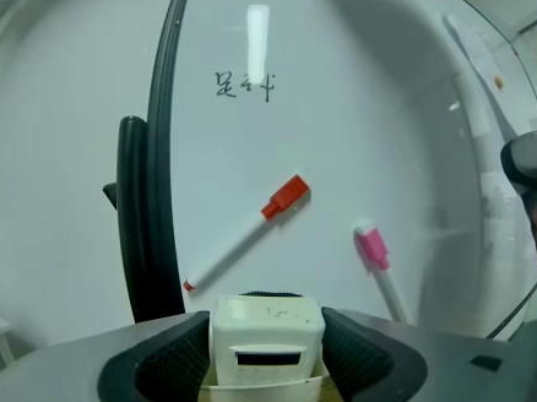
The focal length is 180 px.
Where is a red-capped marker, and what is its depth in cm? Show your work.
Pixel: (283, 200)
Edge pixels: (185, 290), (303, 180)
Apparent span = sqrt((303 - 185)^2 + (290 - 180)^2) = 161 px
Actual span ≈ 11.4 cm
Distance from the camera = focal length * actual span / apparent span = 180 * 11.4 / 161 = 12.7 cm
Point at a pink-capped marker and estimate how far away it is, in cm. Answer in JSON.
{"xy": [368, 234], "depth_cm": 12.8}
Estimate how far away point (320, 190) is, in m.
0.13
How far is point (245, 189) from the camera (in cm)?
12.9
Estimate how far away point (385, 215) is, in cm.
13.5
